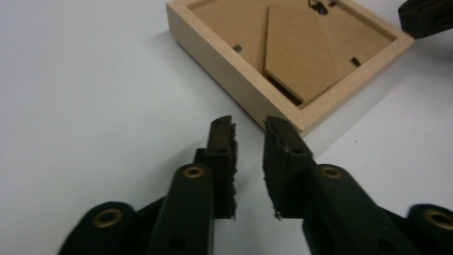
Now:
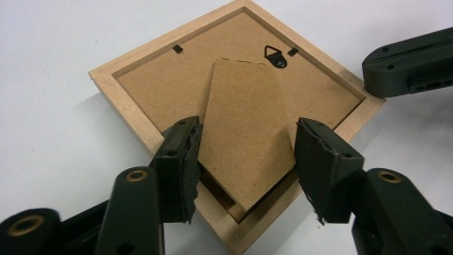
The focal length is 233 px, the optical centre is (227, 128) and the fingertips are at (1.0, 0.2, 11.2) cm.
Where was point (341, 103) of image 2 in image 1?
[374, 42]
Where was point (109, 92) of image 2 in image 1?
[189, 20]
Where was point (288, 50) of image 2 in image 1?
[328, 3]
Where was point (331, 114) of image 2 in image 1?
[367, 48]
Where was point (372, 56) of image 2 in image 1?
[406, 2]
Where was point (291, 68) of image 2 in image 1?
[332, 15]
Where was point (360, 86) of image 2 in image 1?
[391, 28]
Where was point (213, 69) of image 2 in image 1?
[268, 11]
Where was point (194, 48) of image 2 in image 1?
out of view
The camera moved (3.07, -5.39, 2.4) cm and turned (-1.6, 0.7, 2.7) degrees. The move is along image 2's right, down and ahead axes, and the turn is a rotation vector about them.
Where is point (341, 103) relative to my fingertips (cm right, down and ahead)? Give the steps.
In image 1: (374, 42)
Lens distortion: small
Corrected for the turn = (374, 42) rotated by (1.6, -0.7, -2.7) degrees = (367, 28)
Shift in y = 28 - 103 = -75 px
Pixels from centre = 28 - 128 = -100 px
Depth = (focal length × move down - pixels from centre × move ahead) / shift = (233 × (-5.39) - (-100) × 2.4) / (-75) = (-1255.87 - (-240)) / (-75) = -1015.87 / (-75) = 13.5 cm
Right of the camera = (x - centre x) × depth / focal length = (341 - 227) × 13.5 / 233 = 6.6 cm
Down from the camera = (y - centre y) × depth / focal length = (103 - 128) × 13.5 / 233 = -1.4 cm
Offset = (right, down, depth) - fingertips = (6.6, -1.4, 13.5) - (1.0, 0.2, 11.2) = (5.6, -1.6, 2.3) cm
Between the fingers? no
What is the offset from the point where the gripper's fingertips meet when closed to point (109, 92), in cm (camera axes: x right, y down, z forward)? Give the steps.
In image 1: (189, 20)
Lens distortion: small
Corrected for the turn = (189, 20) rotated by (1.6, -0.7, -2.7) degrees = (180, 14)
Shift in y = 14 - 92 = -78 px
Pixels from centre = 14 - 128 = -114 px
Depth = (focal length × move down - pixels from centre × move ahead) / shift = (233 × (-5.39) - (-114) × 2.4) / (-78) = (-1255.87 - (-273.6)) / (-78) = -982.27 / (-78) = 12.6 cm
Right of the camera = (x - centre x) × depth / focal length = (109 - 227) × 12.6 / 233 = -6.4 cm
Down from the camera = (y - centre y) × depth / focal length = (92 - 128) × 12.6 / 233 = -1.9 cm
Offset = (right, down, depth) - fingertips = (-6.4, -1.9, 12.6) - (1.0, 0.2, 11.2) = (-7.4, -2.1, 1.4) cm
Between the fingers? no
